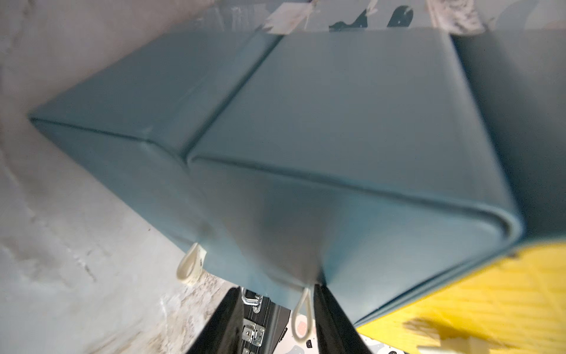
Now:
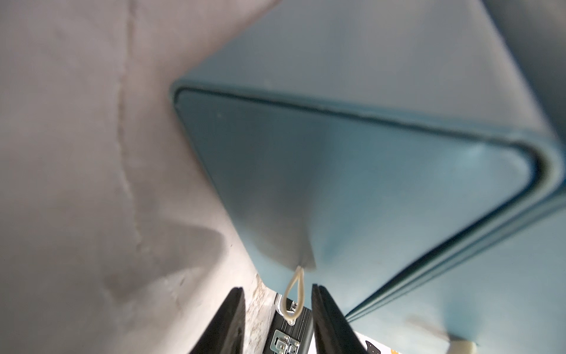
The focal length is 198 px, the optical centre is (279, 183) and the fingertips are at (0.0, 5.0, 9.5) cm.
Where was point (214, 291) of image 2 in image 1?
[135, 266]
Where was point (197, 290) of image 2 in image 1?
[111, 262]
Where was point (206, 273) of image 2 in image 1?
[119, 250]
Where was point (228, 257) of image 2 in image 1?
[147, 238]
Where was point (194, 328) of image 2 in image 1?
[114, 293]
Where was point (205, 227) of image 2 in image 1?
[109, 212]
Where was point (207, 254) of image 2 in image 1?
[116, 233]
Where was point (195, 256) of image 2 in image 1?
[101, 234]
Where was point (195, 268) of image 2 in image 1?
[104, 243]
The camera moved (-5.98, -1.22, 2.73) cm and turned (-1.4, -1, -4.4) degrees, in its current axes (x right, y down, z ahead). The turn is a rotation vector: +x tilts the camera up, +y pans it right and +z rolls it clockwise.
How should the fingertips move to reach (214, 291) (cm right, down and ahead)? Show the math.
In image 1: (135, 266)
Lens distortion: small
With the camera's turn undone = (135, 266) rotated by (1.4, 1, 4.4) degrees = (136, 249)
Shift in x = 136 - 214 = -78 px
Pixels from centre = 136 - 279 = -143 px
Depth = (focal length * move right - pixels from centre * move ahead) / shift = (198 * (-5.98) - (-143) * 2.73) / (-78) = (-1184.04 - (-390.39)) / (-78) = -793.65 / (-78) = 10.2 cm
Right of the camera ≈ -3.3 cm
Down from the camera ≈ 5.2 cm
From the fingertips = (right, down, depth) - fingertips = (-3.3, 5.2, 10.2) - (0.0, 5.0, 9.5) = (-3.3, 0.2, 0.7) cm
Would closing now pinch that exact spot? maybe
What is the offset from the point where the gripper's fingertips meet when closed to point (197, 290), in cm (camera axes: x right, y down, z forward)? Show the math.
In image 1: (111, 262)
Lens distortion: small
With the camera's turn undone = (111, 262) rotated by (1.4, 1, 4.4) degrees = (113, 243)
Shift in x = 113 - 197 = -84 px
Pixels from centre = 113 - 279 = -166 px
Depth = (focal length * move right - pixels from centre * move ahead) / shift = (198 * (-5.98) - (-166) * 2.73) / (-84) = (-1184.04 - (-453.18)) / (-84) = -730.86 / (-84) = 8.7 cm
Right of the camera ≈ -3.6 cm
Down from the camera ≈ 4.3 cm
From the fingertips = (right, down, depth) - fingertips = (-3.6, 4.3, 8.7) - (0.0, 5.0, 9.5) = (-3.6, -0.7, -0.8) cm
Would closing now pinch that exact spot? maybe
